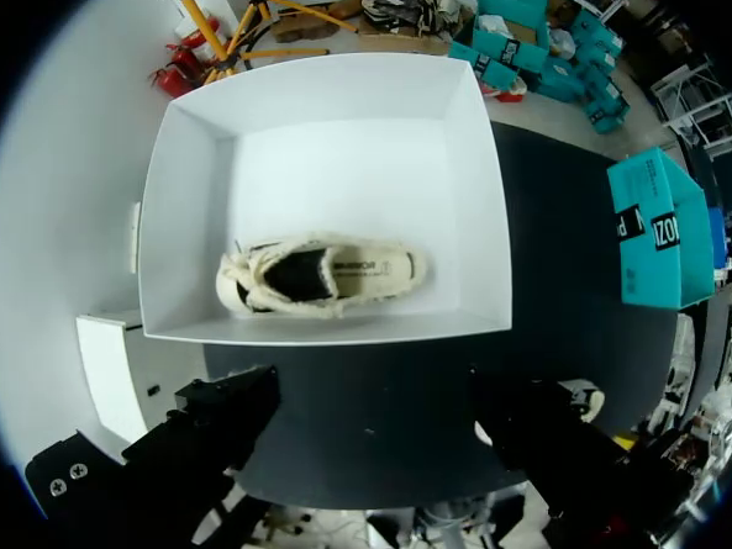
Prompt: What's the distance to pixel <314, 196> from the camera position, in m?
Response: 0.342

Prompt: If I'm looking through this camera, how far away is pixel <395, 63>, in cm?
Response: 22.2

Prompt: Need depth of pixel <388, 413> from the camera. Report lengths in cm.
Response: 33.9

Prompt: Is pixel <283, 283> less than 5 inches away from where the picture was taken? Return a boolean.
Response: false

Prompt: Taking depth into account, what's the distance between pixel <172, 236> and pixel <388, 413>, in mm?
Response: 384

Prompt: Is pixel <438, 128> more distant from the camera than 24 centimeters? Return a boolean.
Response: true

